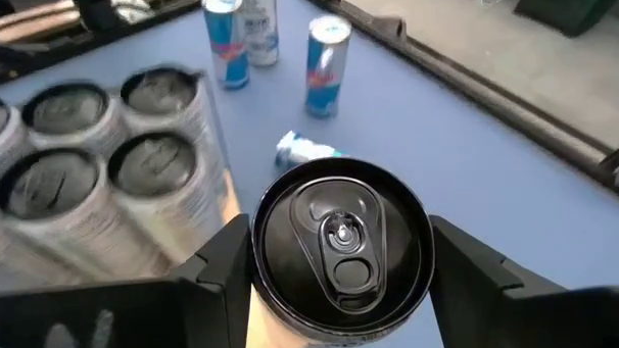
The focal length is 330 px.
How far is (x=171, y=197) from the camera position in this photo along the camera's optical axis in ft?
0.627

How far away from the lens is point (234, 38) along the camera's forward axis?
0.454 meters

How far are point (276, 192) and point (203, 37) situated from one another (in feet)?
1.951

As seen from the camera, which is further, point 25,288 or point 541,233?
point 541,233

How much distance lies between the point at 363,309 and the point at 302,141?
323 millimetres

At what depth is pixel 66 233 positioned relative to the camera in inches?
7.29

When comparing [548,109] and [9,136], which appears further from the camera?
[548,109]

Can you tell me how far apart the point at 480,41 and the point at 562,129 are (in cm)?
80.5

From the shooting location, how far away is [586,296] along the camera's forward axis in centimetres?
4.7

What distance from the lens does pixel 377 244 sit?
0.101m

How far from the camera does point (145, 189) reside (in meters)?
0.192

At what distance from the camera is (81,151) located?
0.201 meters

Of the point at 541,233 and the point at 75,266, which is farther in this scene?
the point at 541,233

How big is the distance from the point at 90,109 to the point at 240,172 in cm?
22.4

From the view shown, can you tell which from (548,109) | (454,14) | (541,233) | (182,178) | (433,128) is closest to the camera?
(182,178)

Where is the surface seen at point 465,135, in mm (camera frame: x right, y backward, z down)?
(232, -488, -58)

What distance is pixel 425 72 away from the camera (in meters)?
0.574

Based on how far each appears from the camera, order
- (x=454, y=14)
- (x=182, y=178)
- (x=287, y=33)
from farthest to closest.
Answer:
(x=454, y=14)
(x=287, y=33)
(x=182, y=178)

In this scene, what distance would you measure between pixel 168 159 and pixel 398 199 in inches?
5.91

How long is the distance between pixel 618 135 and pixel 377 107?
5.879ft

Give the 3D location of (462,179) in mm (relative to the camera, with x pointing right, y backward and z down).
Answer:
(203, -436, 7)

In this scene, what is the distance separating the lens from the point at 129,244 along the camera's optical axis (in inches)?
9.04

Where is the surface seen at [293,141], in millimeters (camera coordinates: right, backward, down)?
(-19, -405, -40)
